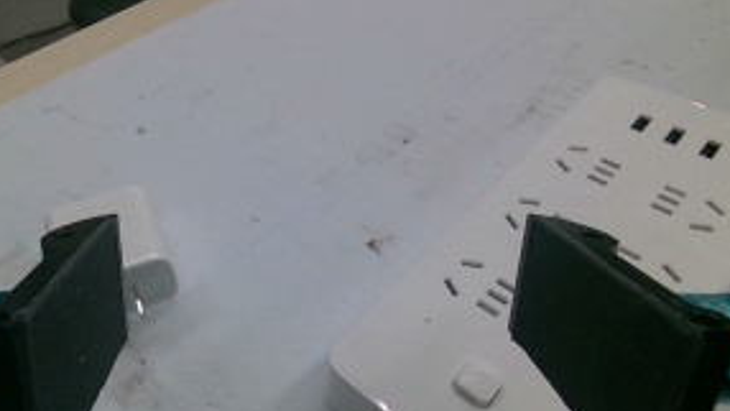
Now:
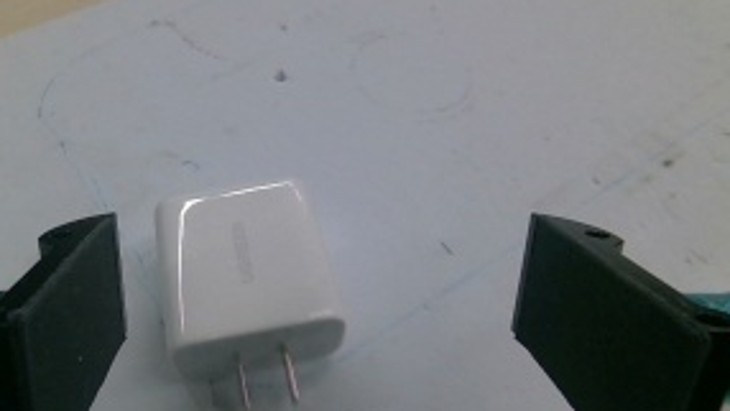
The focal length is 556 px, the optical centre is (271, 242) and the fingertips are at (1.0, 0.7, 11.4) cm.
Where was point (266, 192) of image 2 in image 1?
[116, 195]
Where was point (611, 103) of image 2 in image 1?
[370, 109]
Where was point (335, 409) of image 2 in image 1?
[179, 326]
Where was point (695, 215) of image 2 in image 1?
[422, 170]
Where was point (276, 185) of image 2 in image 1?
[124, 189]
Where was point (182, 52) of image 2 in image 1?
[68, 126]
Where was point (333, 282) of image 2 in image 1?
[163, 241]
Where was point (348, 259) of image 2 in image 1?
[187, 236]
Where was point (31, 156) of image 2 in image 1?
out of view
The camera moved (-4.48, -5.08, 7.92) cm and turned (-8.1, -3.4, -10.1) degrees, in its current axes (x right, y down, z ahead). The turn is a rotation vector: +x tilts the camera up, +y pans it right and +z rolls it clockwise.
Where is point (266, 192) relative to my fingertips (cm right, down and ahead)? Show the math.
Match in image 1: (116, 195)
Lens distortion: small
Without the rotation = (116, 195) rotated by (8.1, 3.4, 10.1) degrees = (165, 92)
Parallax in x = 165 - 266 = -101 px
Pixels from centre = 165 - 271 = -106 px
Depth = (focal length * move right - pixels from centre * move ahead) / parallax = (556 * (-4.48) - (-106) * 7.92) / (-101) = (-2490.88 - (-839.52)) / (-101) = -1651.36 / (-101) = 16.4 cm
Right of the camera = (x - centre x) * depth / focal length = (266 - 271) * 16.4 / 556 = -0.1 cm
Down from the camera = (y - centre y) * depth / focal length = (192 - 242) * 16.4 / 556 = -1.5 cm
Offset = (right, down, depth) - fingertips = (-0.1, -1.5, 16.4) - (1.0, 0.7, 11.4) = (-1.1, -2.2, 5.0) cm
Between the fingers? no
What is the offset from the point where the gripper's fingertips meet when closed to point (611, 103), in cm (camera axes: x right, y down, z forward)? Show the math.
Match in image 1: (370, 109)
Lens distortion: small
Without the rotation = (370, 109) rotated by (8.1, 3.4, 10.1) degrees = (440, 44)
Parallax in x = 440 - 611 = -171 px
Pixels from centre = 440 - 271 = 169 px
Depth = (focal length * move right - pixels from centre * move ahead) / parallax = (556 * (-4.48) - 169 * 7.92) / (-171) = (-2490.88 - 1338.48) / (-171) = -3829.36 / (-171) = 22.4 cm
Right of the camera = (x - centre x) * depth / focal length = (611 - 271) * 22.4 / 556 = 13.7 cm
Down from the camera = (y - centre y) * depth / focal length = (103 - 242) * 22.4 / 556 = -5.6 cm
Offset = (right, down, depth) - fingertips = (13.7, -5.6, 22.4) - (1.0, 0.7, 11.4) = (12.7, -6.3, 11.0) cm
Between the fingers? no
